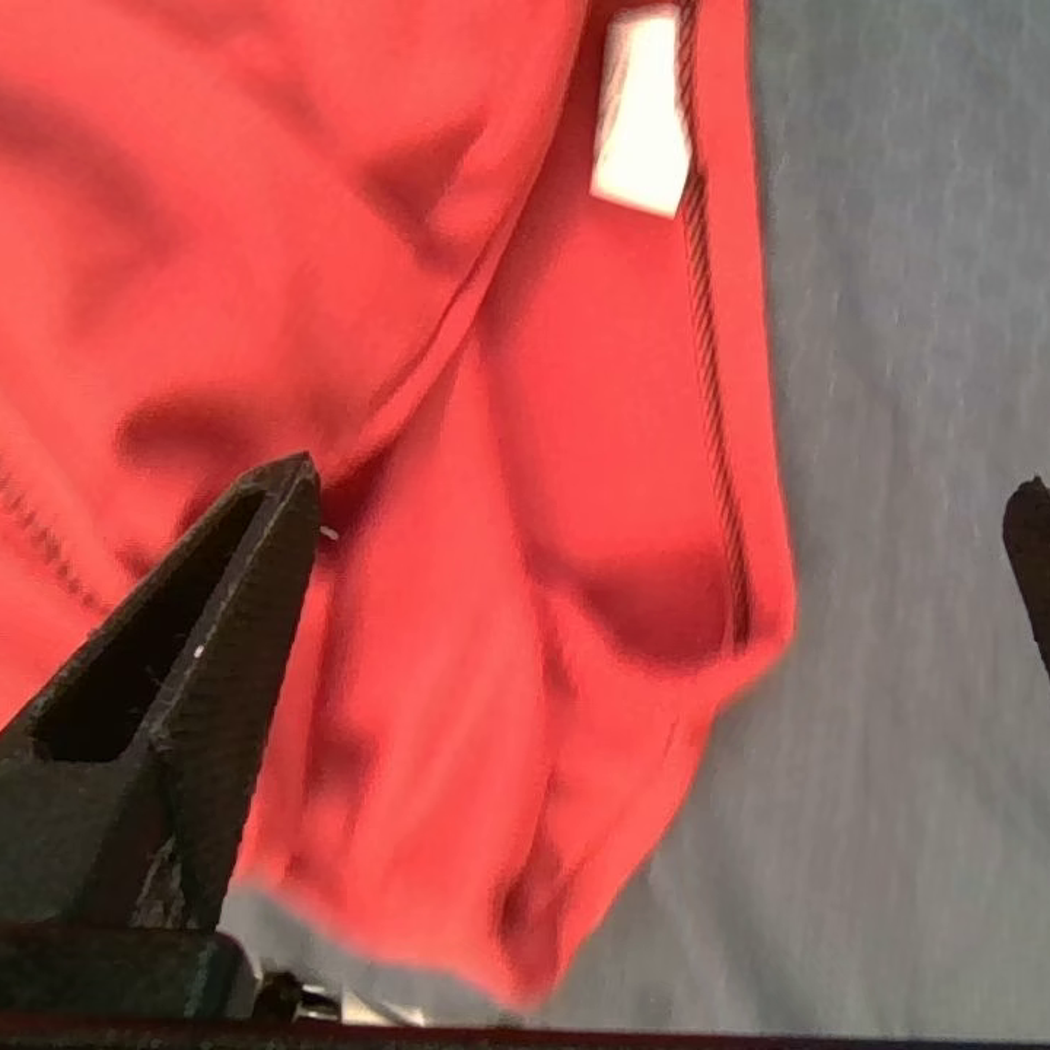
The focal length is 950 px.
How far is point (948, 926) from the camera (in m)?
0.17
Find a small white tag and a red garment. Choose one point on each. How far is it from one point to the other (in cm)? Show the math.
Small white tag: pixel (642, 148), depth ~ 14.9 cm
Red garment: pixel (91, 250), depth ~ 16.7 cm
Gap in the image plane ~ 9.7 cm
Depth gap = 16.7 - 14.9 = 1.8 cm
Straight-line distance = sqrt(gap in the image plane**2 + depth gap**2) = sqrt(9.7**2 + 1.8**2) = 9.9 cm
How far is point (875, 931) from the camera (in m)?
0.17
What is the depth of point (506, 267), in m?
0.16
